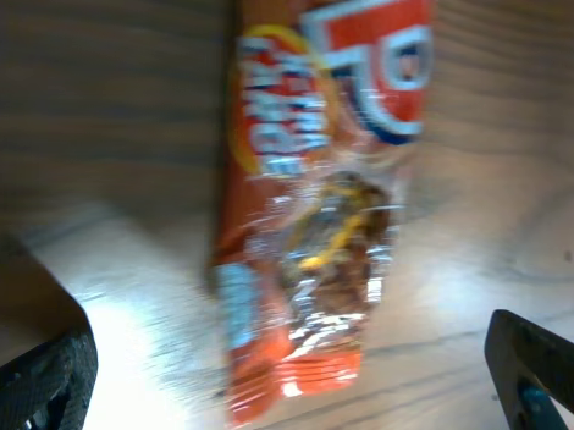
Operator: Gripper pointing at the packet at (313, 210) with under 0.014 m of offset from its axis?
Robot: nope
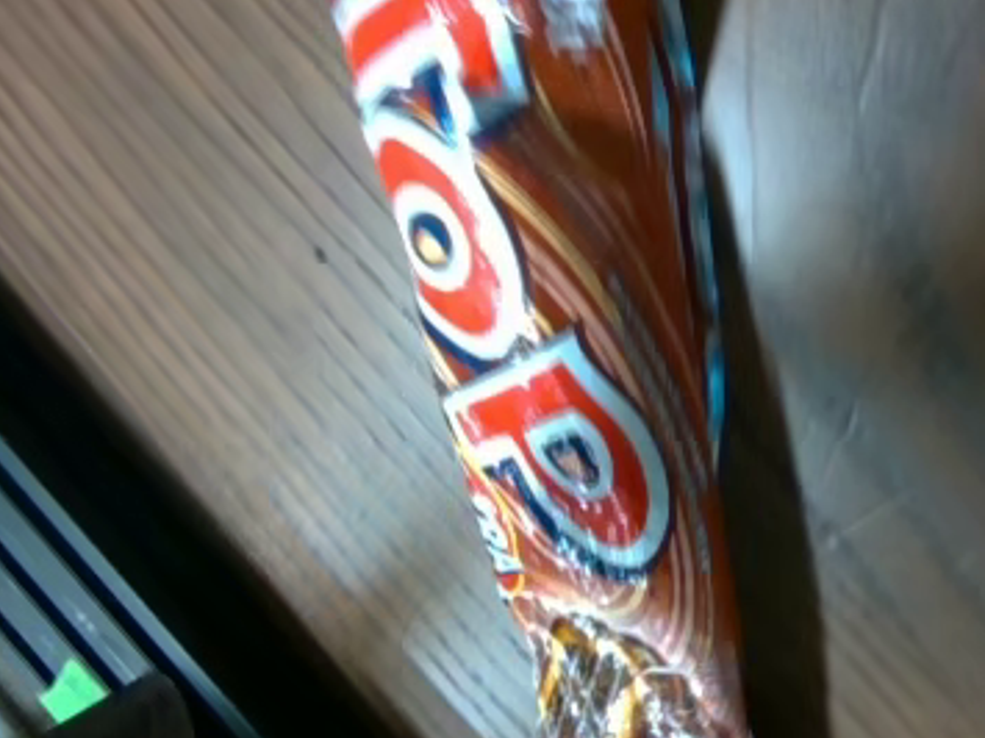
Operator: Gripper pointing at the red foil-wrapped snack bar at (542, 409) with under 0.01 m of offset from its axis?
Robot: nope
